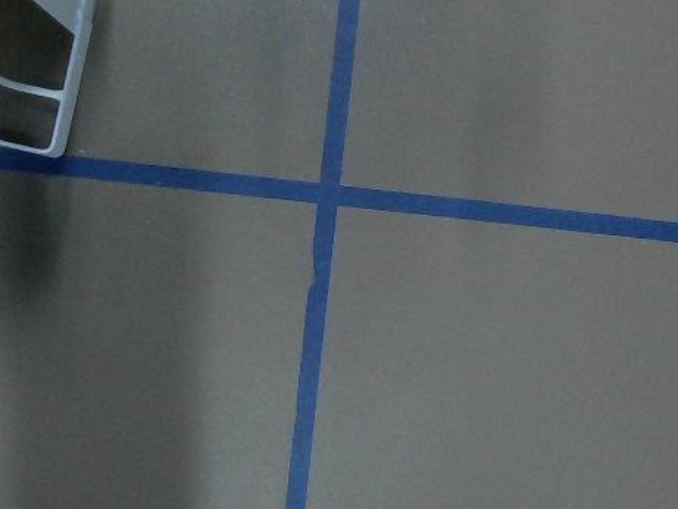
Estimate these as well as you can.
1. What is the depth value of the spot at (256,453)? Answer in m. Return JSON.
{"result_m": 0.332}
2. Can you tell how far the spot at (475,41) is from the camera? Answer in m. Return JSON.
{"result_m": 0.332}
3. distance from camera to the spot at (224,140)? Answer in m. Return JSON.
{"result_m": 0.327}
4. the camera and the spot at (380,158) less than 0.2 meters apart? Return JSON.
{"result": false}
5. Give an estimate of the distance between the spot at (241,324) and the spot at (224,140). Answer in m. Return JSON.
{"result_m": 0.089}
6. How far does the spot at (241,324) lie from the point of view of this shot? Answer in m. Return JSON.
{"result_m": 0.330}
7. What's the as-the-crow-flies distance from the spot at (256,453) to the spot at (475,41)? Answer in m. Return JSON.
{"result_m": 0.228}
